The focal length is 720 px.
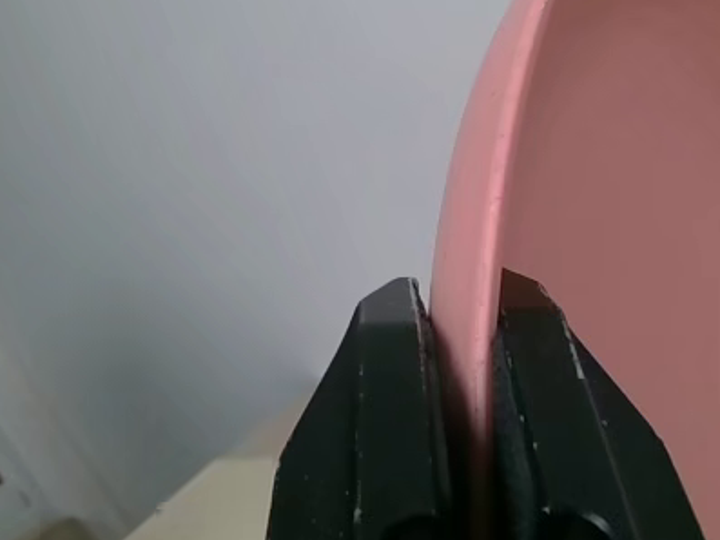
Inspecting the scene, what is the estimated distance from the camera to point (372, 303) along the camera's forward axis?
0.081 meters

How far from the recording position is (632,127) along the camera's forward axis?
14.7cm

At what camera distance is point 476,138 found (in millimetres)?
84

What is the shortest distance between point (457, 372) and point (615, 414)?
0.052 ft

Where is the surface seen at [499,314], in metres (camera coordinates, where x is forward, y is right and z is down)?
(0.074, 0.015, 0.005)

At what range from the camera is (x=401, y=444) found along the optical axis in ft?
0.206

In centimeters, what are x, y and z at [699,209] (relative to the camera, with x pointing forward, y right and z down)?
(16.4, 7.9, -1.4)

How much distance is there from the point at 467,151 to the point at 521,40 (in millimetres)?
14

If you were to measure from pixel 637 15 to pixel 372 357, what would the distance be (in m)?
0.109

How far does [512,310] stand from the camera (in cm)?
7.5

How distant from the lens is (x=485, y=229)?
7.5 cm

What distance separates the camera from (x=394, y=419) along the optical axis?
0.065 metres

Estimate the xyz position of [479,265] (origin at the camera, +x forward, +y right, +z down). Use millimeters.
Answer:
(74, 12, 0)

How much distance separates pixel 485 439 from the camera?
70 mm

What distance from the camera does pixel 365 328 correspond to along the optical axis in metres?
0.075
